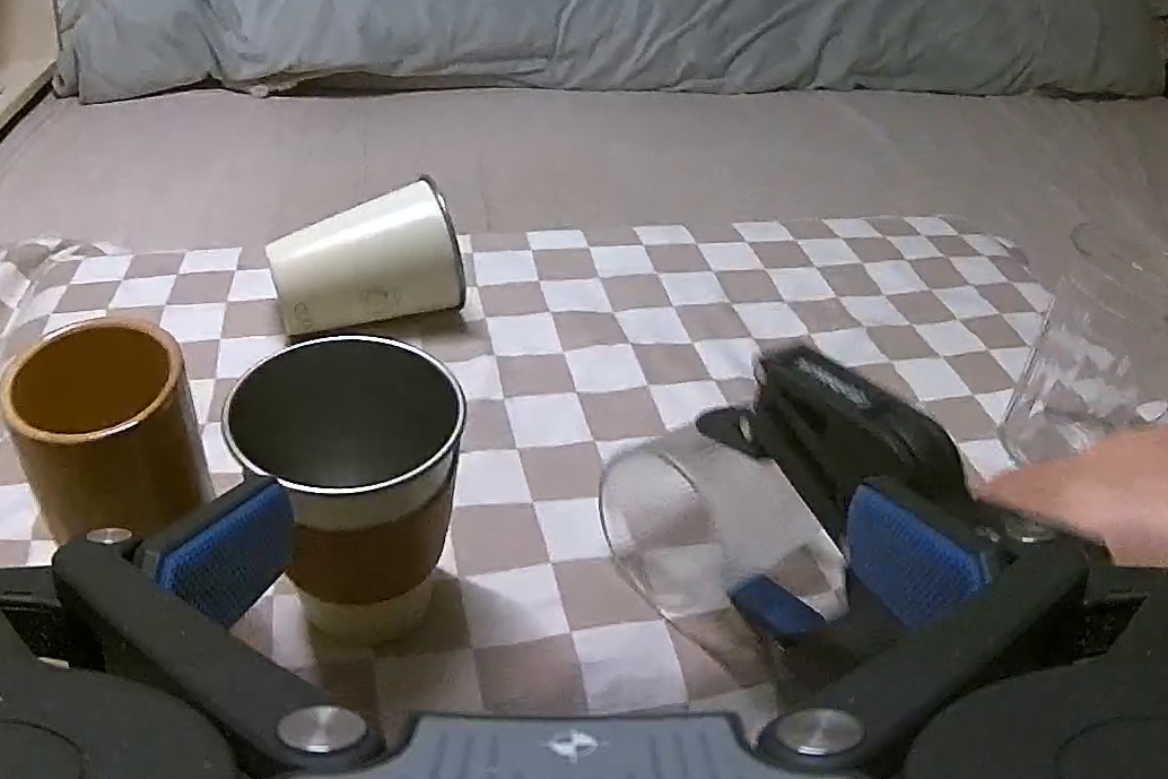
> Suppose scene points in front of the lens get negative z values. Which object's z is the minimum of the two, the cream metal cup located at column 375, row 260 or the brown ceramic cup located at column 130, row 475?
the cream metal cup
> Where would you grab the brown ceramic cup located at column 130, row 475, its left or right side, to pull it in toward the middle of the image?
right
> If the brown ceramic cup located at column 130, row 475 is the target, which direction of camera turn would worsen the aim, left or right?
right
> Suppose we store range-from-camera for the brown ceramic cup located at column 130, row 475 and the cream metal cup located at column 375, row 260. Which gets the minimum of the two ranges, the cream metal cup located at column 375, row 260 or the brown ceramic cup located at column 130, row 475?
the brown ceramic cup
